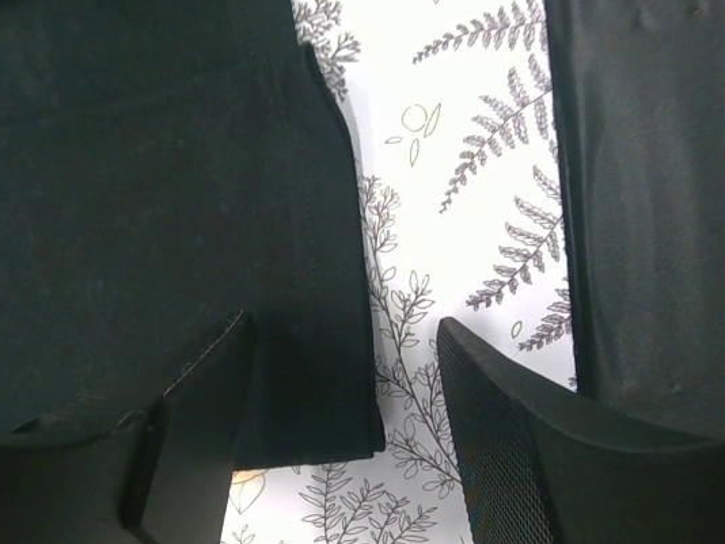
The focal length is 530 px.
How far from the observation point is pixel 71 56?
0.508 ft

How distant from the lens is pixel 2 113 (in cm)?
15.9

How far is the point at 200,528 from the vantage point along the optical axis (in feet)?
0.331

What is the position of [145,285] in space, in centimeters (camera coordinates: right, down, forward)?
(-6.7, 0.4, 16.2)

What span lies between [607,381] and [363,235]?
8.3cm

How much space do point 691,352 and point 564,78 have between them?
0.282 feet

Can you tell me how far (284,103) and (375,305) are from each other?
6.5 centimetres

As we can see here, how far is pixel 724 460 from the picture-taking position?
0.042 meters

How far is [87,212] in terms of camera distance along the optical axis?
16.1 cm

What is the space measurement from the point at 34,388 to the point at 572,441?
0.171 meters

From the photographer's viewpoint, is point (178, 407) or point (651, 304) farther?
point (651, 304)

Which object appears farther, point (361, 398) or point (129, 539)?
point (361, 398)

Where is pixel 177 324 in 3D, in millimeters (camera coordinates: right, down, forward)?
(-57, 16, 163)

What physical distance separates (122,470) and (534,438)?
2.14 inches

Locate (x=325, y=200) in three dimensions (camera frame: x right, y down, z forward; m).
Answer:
(-0.011, -0.021, 0.155)

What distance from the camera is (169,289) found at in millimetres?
162

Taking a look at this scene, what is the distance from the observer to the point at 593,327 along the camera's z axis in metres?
0.156

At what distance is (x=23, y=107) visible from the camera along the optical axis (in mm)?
158

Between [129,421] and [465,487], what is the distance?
0.074 meters

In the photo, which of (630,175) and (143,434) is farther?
(630,175)

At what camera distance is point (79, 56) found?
6.09 inches
